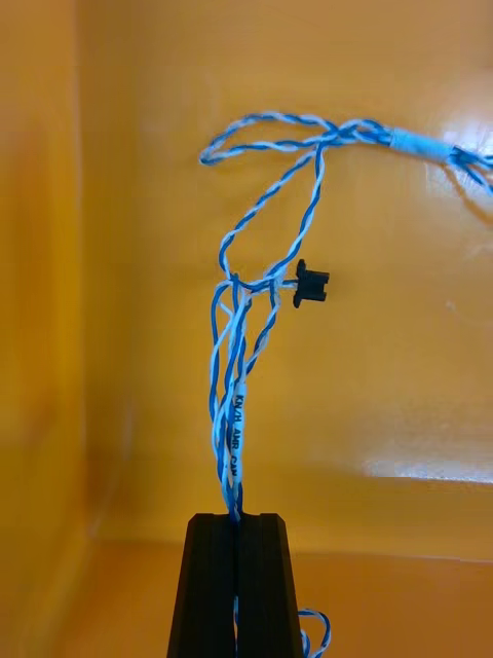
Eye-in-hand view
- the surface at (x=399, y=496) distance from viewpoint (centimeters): 17.8
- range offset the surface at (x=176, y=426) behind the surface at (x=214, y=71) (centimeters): 4.0
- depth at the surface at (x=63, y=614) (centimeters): 15.3
